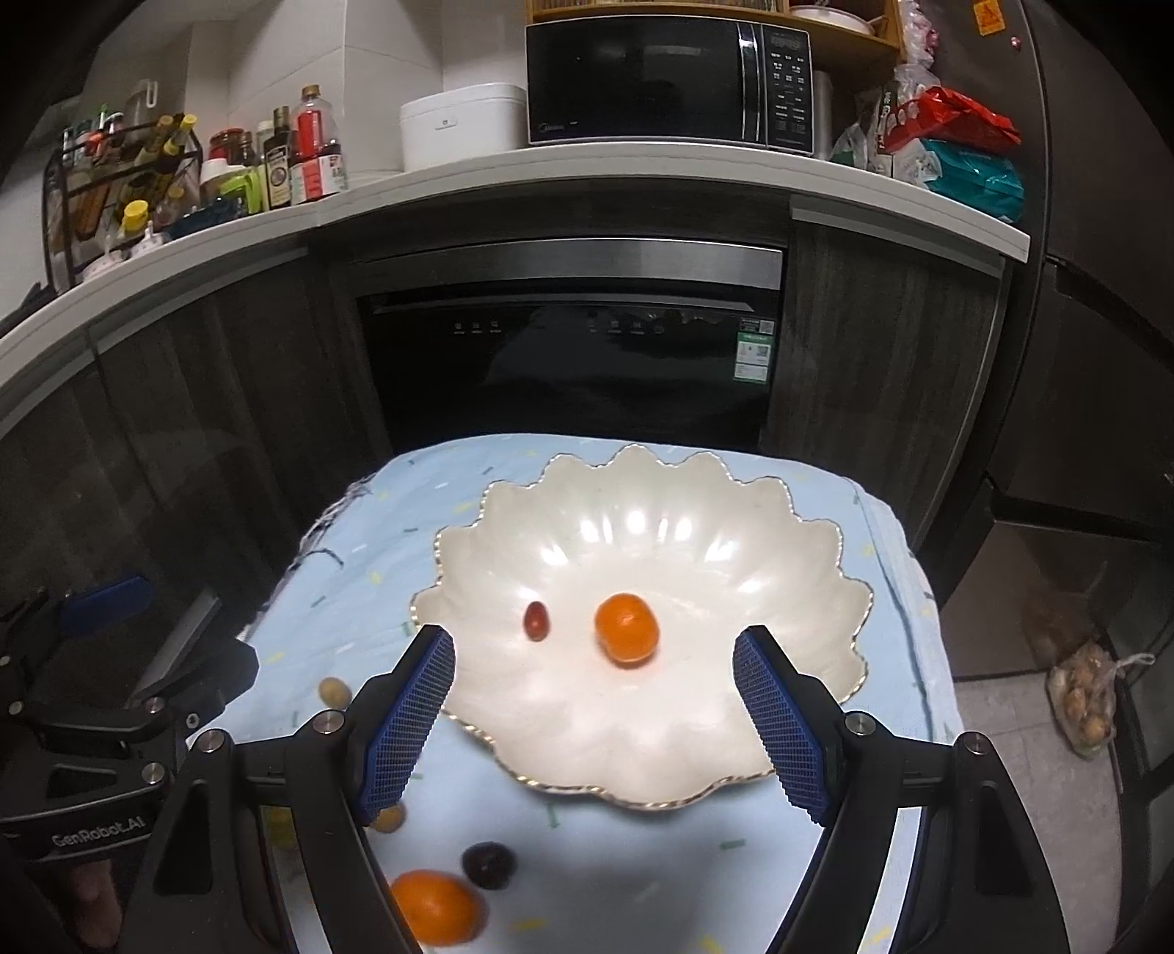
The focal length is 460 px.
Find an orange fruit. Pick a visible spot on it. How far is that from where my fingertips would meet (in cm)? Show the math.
Where the fingertips would meet: at (597, 633), depth ~ 12.9 cm
Orange fruit: at (625, 627), depth ~ 26.8 cm
Ahead = object depth - fingertip depth = 26.8 - 12.9 = 13.9 cm
Right of the fingertips ~ 1.8 cm
Down from the fingertips ~ 3.6 cm
Straight-line distance = sqrt(ahead**2 + right**2 + down**2) = sqrt(13.9**2 + 1.8**2 + 3.6**2) = 14.5 cm
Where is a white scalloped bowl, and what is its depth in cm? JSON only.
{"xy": [719, 555], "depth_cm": 34.7}
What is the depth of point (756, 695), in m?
0.10
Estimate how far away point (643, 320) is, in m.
0.51
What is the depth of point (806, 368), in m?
0.50
